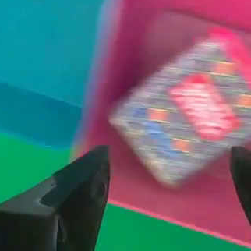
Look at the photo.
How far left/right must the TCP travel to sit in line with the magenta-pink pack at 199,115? Right 1.9 cm
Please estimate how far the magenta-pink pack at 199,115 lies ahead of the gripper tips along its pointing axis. Roughly 4.0 cm
